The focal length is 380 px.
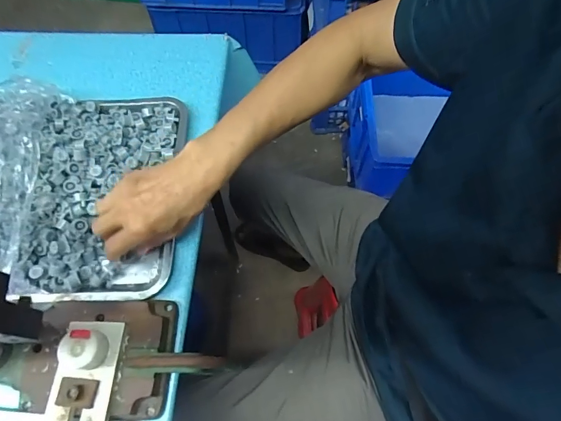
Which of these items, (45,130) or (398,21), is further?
(45,130)

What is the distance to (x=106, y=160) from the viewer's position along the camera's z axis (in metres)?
0.471

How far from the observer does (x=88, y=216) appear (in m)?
0.452

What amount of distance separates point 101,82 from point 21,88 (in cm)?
11.9

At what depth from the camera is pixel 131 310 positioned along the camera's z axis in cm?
40.3

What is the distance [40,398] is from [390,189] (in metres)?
0.741

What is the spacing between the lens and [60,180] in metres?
0.449

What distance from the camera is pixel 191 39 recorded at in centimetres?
60.0

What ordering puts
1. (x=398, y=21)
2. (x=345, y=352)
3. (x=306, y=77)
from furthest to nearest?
(x=345, y=352)
(x=306, y=77)
(x=398, y=21)

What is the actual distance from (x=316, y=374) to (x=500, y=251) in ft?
1.195

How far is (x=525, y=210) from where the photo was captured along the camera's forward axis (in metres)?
0.226

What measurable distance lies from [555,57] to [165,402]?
0.437m

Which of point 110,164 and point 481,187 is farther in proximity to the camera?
point 110,164

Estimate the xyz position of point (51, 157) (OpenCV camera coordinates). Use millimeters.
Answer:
(-289, -67, 470)

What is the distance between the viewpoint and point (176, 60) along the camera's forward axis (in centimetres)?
58.3

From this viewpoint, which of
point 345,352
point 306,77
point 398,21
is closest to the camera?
point 398,21

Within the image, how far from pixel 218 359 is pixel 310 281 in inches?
34.02

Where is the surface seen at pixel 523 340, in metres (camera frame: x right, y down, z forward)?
(0.147, 0.079, 0.231)

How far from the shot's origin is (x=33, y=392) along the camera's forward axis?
0.373 m

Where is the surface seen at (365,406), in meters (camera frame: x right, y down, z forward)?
(0.111, 0.257, 0.499)

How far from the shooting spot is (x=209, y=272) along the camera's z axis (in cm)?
115.8

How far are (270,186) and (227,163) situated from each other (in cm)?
28.4

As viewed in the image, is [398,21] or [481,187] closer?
[481,187]
